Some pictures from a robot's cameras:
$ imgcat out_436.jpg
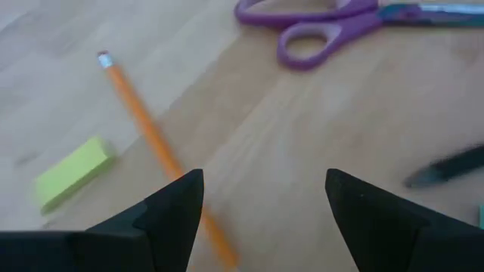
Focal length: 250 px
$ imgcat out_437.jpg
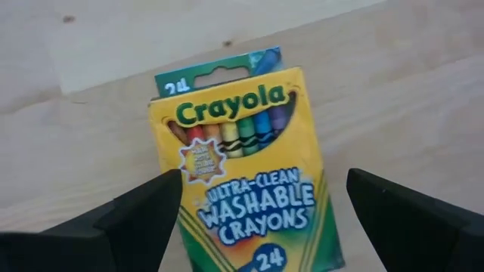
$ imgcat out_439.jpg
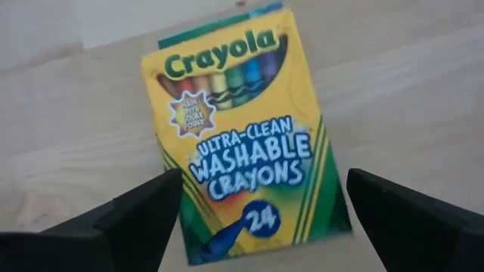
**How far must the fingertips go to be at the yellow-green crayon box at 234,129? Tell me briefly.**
1 inch away.

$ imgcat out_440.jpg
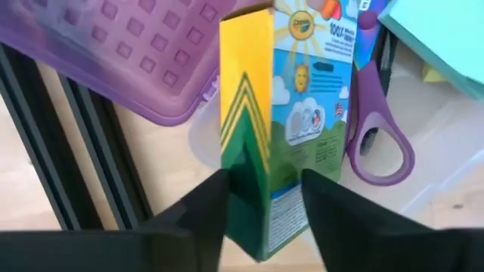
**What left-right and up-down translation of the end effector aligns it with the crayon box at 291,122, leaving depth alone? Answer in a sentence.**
Move 0 inches to the right and 1 inch up.

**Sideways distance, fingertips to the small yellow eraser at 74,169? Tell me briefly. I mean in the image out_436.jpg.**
4 inches to the left, approximately.

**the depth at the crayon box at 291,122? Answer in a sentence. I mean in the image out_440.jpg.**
The depth is 4 inches.

